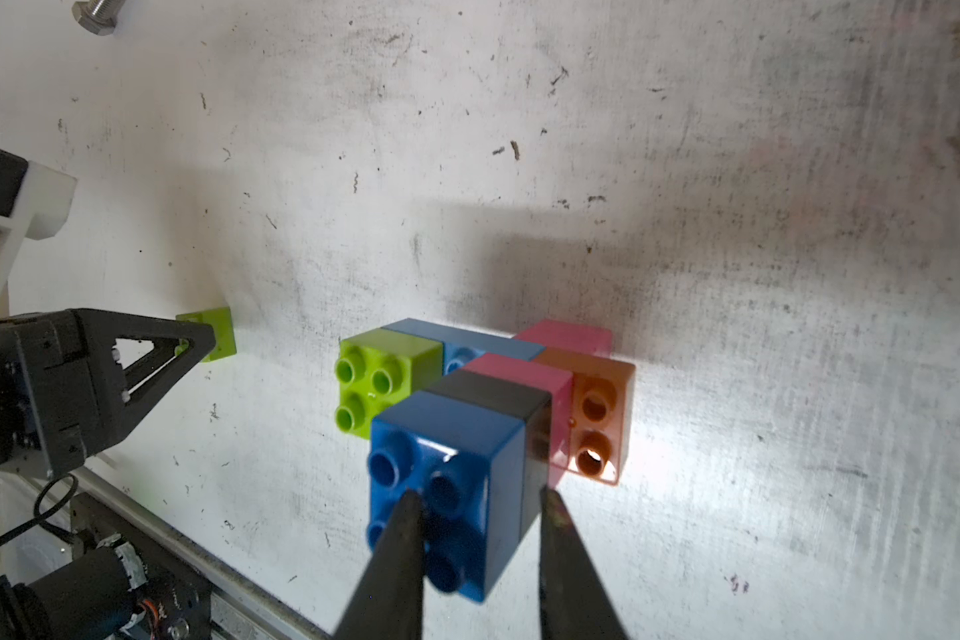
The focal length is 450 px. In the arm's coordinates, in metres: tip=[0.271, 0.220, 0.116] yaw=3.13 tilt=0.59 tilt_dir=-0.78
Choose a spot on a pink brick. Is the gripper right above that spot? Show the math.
Pink brick: pixel (589, 340)
Where the gripper would land: (485, 520)
Gap right in the image ~ 0.000 m
Gap up in the image ~ 0.017 m
Image right, in the arm's axes = (cos(yaw), sin(yaw)) = (cos(3.13), sin(3.13)) = (-1.000, 0.012)
Image up, in the arm's axes = (-sin(yaw), cos(yaw)) = (-0.012, -1.000)
Move = gap right * image right + gap up * image up = 0.000 * (-1.000, 0.012) + 0.017 * (-0.012, -1.000) = (0.000, -0.017) m
New position = tip + move = (0.271, 0.220) + (0.000, -0.017) = (0.271, 0.203) m
Distance to move = sqrt(0.000**2 + (-0.017)**2) = 0.017 m
Lined up (within 0.02 m)? 0.017 < 0.02, so yes
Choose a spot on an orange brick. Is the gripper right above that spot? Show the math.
Orange brick: pixel (603, 376)
Where the gripper would land: (485, 520)
Gap right in the image ~ 0.012 m
Gap up in the image ~ 0.014 m
Image right, in the arm's axes = (cos(yaw), sin(yaw)) = (cos(3.13), sin(3.13)) = (-1.000, 0.012)
Image up, in the arm's axes = (-sin(yaw), cos(yaw)) = (-0.012, -1.000)
Move = gap right * image right + gap up * image up = 0.012 * (-1.000, 0.012) + 0.014 * (-0.012, -1.000) = (-0.012, -0.014) m
New position = tip + move = (0.271, 0.220) + (-0.012, -0.014) = (0.259, 0.206) m
Distance to move = sqrt((-0.012)**2 + (-0.014)**2) = 0.018 m
Lined up (within 0.02 m)? 0.018 < 0.02, so yes
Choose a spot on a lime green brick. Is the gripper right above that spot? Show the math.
Lime green brick: pixel (386, 365)
Where the gripper would land: (485, 520)
Gap right in the image ~ -0.062 m
Gap up in the image ~ 0.012 m
Image right, in the arm's axes = (cos(yaw), sin(yaw)) = (cos(3.13), sin(3.13)) = (-1.000, 0.012)
Image up, in the arm's axes = (-sin(yaw), cos(yaw)) = (-0.012, -1.000)
Move = gap right * image right + gap up * image up = -0.062 * (-1.000, 0.012) + 0.012 * (-0.012, -1.000) = (0.062, -0.013) m
New position = tip + move = (0.271, 0.220) + (0.062, -0.013) = (0.333, 0.207) m
Distance to move = sqrt(0.062**2 + (-0.013)**2) = 0.063 m
Lined up (within 0.02 m)? 0.063 >= 0.02, so no
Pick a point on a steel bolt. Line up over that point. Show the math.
Steel bolt: pixel (98, 11)
Where the gripper would land: (485, 520)
Gap right in the image ~ -0.375 m
Gap up in the image ~ 0.210 m
Image right, in the arm's axes = (cos(yaw), sin(yaw)) = (cos(3.13), sin(3.13)) = (-1.000, 0.012)
Image up, in the arm's axes = (-sin(yaw), cos(yaw)) = (-0.012, -1.000)
Move = gap right * image right + gap up * image up = -0.375 * (-1.000, 0.012) + 0.210 * (-0.012, -1.000) = (0.372, -0.214) m
New position = tip + move = (0.271, 0.220) + (0.372, -0.214) = (0.643, 0.006) m
Distance to move = sqrt(0.372**2 + (-0.214)**2) = 0.429 m
Lined up already (within 0.02 m)? 0.429 >= 0.02, so no
